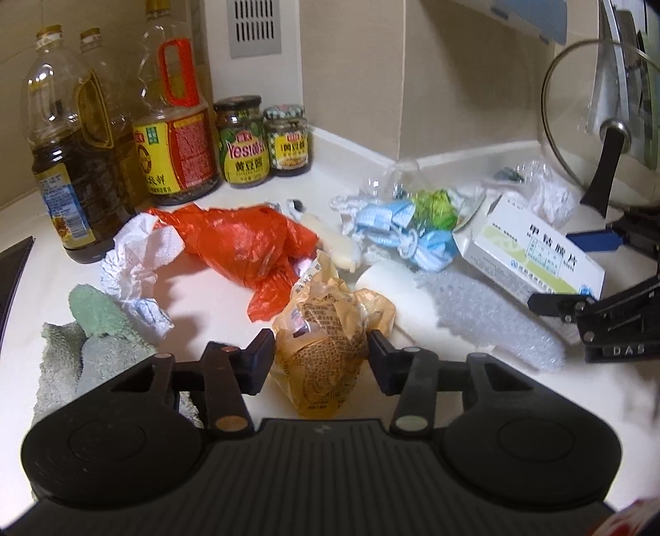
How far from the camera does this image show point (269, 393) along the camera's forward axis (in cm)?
18.4

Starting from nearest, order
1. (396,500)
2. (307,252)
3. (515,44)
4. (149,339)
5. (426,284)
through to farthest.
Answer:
(396,500) → (149,339) → (426,284) → (307,252) → (515,44)

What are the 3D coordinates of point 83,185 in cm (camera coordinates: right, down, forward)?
(-25.4, -8.1, 24.8)

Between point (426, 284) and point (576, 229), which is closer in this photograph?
point (426, 284)

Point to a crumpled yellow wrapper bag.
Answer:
(330, 334)

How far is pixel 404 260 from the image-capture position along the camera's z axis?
0.765 feet

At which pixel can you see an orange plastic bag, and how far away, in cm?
(243, 248), 22.1 cm

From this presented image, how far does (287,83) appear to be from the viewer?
429mm

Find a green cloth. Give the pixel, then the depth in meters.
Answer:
(91, 330), 0.153 meters

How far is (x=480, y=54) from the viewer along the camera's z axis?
0.960 feet

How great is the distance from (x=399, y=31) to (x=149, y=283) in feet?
1.101

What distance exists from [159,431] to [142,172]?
41.4 cm

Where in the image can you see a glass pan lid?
(598, 128)

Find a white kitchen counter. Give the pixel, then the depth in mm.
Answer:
(215, 297), 255 mm

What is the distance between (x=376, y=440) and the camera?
56 millimetres

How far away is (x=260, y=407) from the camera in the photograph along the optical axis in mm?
176

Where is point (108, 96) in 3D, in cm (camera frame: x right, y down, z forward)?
(-28.8, -22.3, 29.6)

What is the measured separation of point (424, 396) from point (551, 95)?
2.346 ft

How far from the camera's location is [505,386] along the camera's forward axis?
0.076m

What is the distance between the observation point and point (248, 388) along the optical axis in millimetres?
103

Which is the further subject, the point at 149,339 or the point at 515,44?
the point at 515,44

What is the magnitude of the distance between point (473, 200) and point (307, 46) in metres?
0.339
